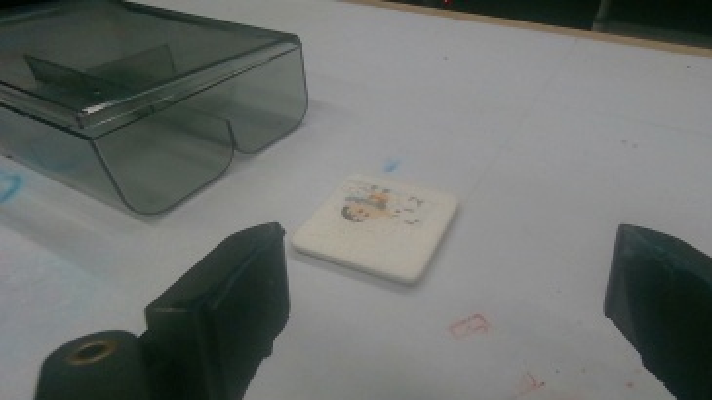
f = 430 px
- In the real world, how wide is the tile located at (377,227)? Use millimetres. Return JSON.
- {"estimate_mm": 57}
